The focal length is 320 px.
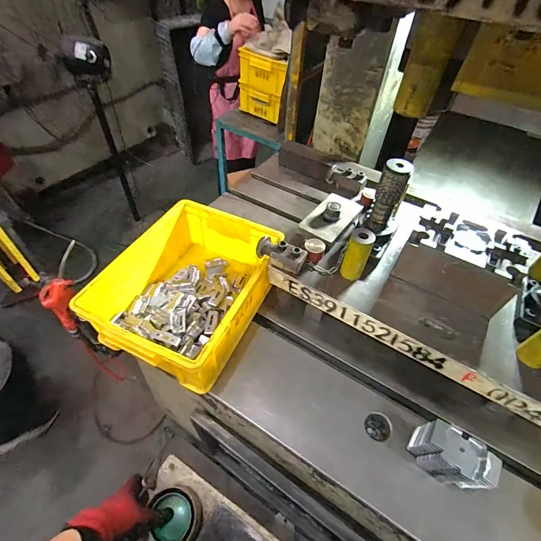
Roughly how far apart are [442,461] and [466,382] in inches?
5.60

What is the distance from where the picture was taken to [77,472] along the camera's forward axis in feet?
4.412

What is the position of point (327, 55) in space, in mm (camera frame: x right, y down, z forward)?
(154, -586, 869)

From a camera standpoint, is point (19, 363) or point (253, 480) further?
point (19, 363)

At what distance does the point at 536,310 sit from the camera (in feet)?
1.761

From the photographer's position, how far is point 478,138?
115.8 centimetres

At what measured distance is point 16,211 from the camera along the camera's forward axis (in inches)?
76.25

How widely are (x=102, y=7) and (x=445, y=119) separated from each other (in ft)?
7.442

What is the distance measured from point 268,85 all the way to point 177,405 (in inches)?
54.60

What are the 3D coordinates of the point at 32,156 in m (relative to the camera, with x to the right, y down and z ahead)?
(-1.708, -0.817, 2.287)

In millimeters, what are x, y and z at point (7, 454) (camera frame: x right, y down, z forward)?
(-1101, 772, 1333)

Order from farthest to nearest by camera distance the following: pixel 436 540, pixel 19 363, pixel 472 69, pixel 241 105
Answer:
pixel 241 105 > pixel 19 363 > pixel 436 540 > pixel 472 69

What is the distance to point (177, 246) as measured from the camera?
764mm

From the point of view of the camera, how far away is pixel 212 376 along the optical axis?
57.6 cm

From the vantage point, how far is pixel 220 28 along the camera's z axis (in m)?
1.359

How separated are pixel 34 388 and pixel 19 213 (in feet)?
3.770

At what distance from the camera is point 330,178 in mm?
788

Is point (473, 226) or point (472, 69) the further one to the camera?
point (473, 226)

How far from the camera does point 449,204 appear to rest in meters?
0.930

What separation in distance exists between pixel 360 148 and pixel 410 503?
2.905 ft

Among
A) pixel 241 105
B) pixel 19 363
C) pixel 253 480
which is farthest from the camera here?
pixel 241 105

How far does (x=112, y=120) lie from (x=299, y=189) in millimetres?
1475

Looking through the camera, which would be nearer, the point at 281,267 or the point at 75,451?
the point at 281,267
